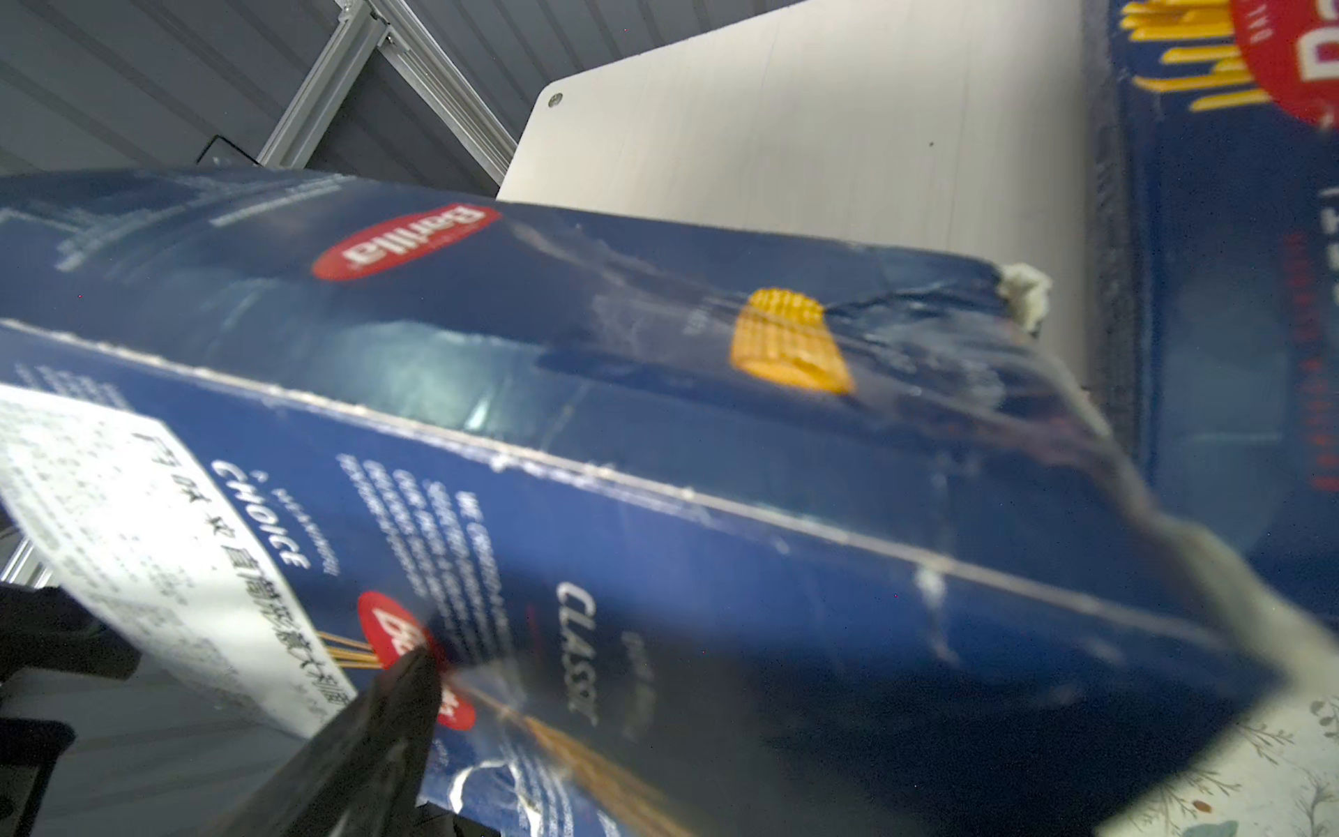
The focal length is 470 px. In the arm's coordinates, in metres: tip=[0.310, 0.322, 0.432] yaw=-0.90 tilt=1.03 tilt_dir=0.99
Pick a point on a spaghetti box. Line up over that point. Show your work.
Spaghetti box: pixel (1188, 50)
Going straight down, the gripper lands at: (743, 673)
Error right in the picture: about 0.145 m
Error up in the picture: about 0.131 m
Picture right, in the arm's axes = (cos(yaw), sin(yaw)) = (cos(-0.90), sin(-0.90)) = (0.622, -0.783)
Picture up, in the arm's axes = (-sin(yaw), cos(yaw)) = (0.783, 0.622)
Move = error right * picture right + error up * picture up = 0.145 * (0.622, -0.783) + 0.131 * (0.783, 0.622) = (0.193, -0.032) m
Goal = tip + move = (0.310, 0.322) + (0.193, -0.032) = (0.503, 0.290) m
Length of the move = sqrt(0.193^2 + (-0.032)^2) = 0.196 m
Already lined up (within 0.02 m)? 0.196 >= 0.02, so no
